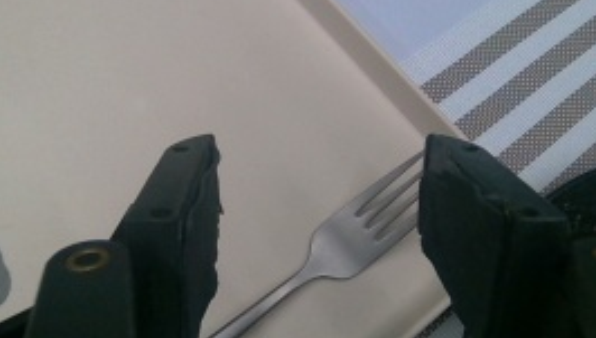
Could you tell me how far apart the spot at pixel [581, 70] and the fork at [330, 249] really are? In millimeters, please. A rough figure will do.
=> 153 mm
In the actual world, the spot at pixel [164, 249] is how far from the spot at pixel [153, 151]? In millimeters, please. A rough figure will do.
=> 136 mm
The spot at pixel [162, 267] is how far from the camera? In millimeters, please. A rough figure will do.
=> 71 mm
If I'm looking through this camera, how far away is the fork at [330, 249]? In millimeters, please. A rough figure will do.
=> 191 mm
